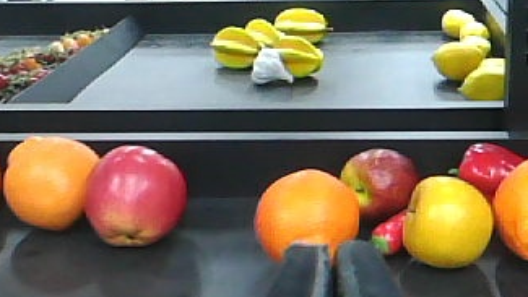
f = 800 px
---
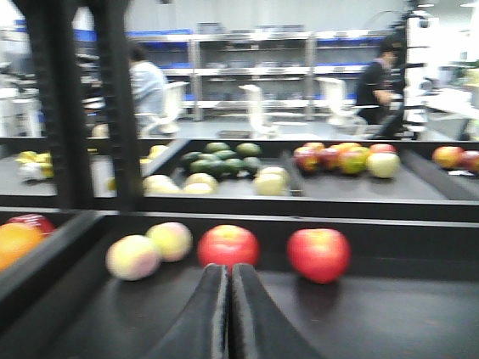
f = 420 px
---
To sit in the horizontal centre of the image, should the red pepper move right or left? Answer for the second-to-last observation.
Left.
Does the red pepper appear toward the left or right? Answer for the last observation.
Left.
